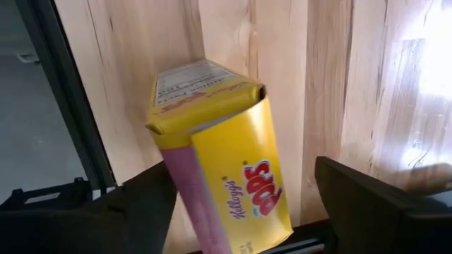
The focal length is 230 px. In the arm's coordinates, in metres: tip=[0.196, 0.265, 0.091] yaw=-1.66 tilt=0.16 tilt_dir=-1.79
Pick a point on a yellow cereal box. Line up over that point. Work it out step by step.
Yellow cereal box: pixel (209, 124)
Going straight down, the gripper lands at: (248, 167)
Error right in the picture ~ -0.020 m
Error up in the picture ~ 0.035 m
Picture right, in the arm's axes = (cos(yaw), sin(yaw)) = (cos(-1.66), sin(-1.66)) = (-0.089, -0.996)
Picture up, in the arm's axes = (-sin(yaw), cos(yaw)) = (0.996, -0.089)
Move = error right * picture right + error up * picture up = -0.020 * (-0.089, -0.996) + 0.035 * (0.996, -0.089) = (0.037, 0.017) m
New position = tip + move = (0.196, 0.265) + (0.037, 0.017) = (0.233, 0.282) m
Distance to move = sqrt(0.037**2 + 0.017**2) = 0.041 m
Lined up before moving (within 0.02 m)? 0.041 >= 0.02, so no
